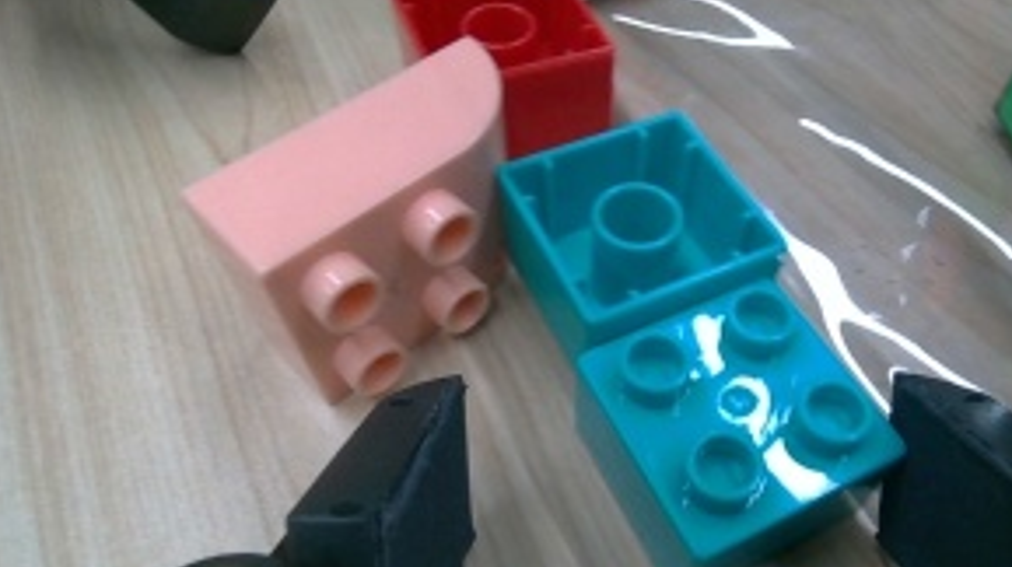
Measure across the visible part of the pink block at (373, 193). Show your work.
True span ≈ 3.5 cm
Opposite edges: (330, 113), (451, 334)
Apparent span = sqrt((451 - 330)^2 + (334 - 113)^2) = 252 px
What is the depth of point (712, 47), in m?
0.165
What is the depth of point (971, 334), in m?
0.127
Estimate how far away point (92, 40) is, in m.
0.159
